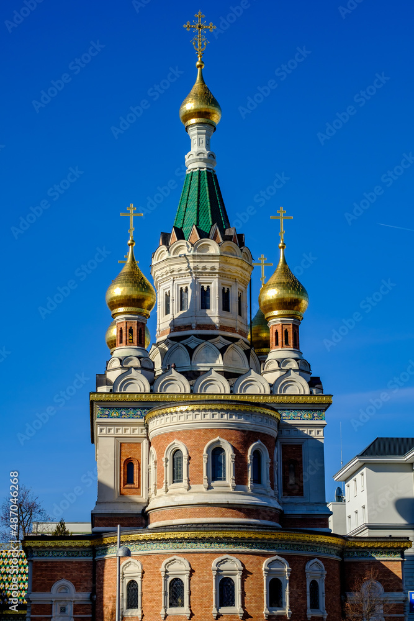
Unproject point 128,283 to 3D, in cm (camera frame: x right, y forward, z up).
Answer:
(-264, 3475, 90)

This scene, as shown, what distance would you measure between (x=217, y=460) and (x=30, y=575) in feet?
21.0

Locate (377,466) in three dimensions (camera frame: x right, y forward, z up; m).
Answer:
(7.32, 44.50, -6.67)

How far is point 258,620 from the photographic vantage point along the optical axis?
2741 centimetres

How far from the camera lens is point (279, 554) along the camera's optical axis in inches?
1110

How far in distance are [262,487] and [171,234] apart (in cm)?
1060

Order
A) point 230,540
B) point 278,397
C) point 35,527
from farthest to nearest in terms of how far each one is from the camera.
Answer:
point 35,527 → point 278,397 → point 230,540

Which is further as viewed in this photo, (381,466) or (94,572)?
(381,466)

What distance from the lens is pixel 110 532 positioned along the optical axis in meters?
29.9

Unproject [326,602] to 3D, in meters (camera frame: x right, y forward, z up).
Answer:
(3.35, 29.14, -8.20)

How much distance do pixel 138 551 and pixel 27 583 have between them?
204 inches

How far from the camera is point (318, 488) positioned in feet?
108

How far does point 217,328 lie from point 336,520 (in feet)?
70.9

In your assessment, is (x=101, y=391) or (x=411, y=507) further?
(x=411, y=507)

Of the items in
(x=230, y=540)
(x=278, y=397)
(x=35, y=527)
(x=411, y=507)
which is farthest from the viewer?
(x=35, y=527)

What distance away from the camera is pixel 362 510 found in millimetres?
45000

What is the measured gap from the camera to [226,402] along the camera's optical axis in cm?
3020

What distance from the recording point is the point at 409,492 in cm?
4369

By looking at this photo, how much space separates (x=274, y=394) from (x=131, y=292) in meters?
5.84

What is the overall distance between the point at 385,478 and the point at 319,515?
12.6 m

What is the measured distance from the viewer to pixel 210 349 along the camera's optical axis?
3441 cm

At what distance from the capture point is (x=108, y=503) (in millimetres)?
31969
